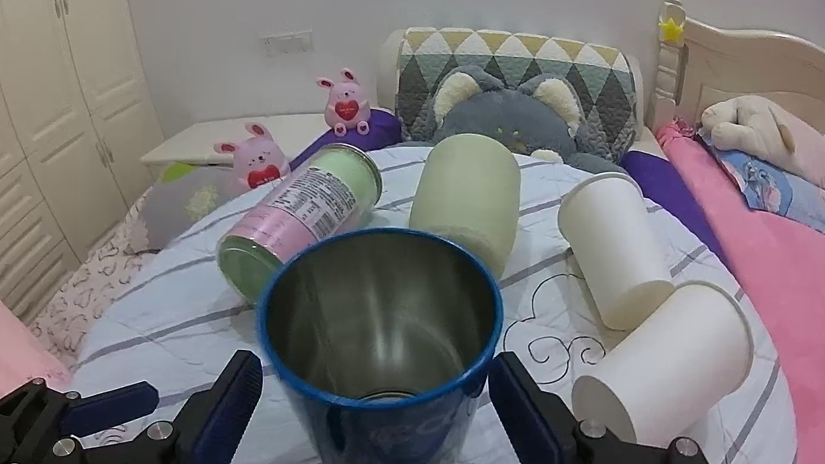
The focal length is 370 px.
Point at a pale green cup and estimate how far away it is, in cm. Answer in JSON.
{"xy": [467, 200], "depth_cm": 21.1}
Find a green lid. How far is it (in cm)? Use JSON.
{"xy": [253, 269], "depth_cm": 20.8}
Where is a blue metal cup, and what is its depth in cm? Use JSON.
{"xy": [381, 360], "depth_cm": 14.1}
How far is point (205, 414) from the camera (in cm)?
7.7
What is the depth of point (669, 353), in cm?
11.5
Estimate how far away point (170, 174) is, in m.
1.11
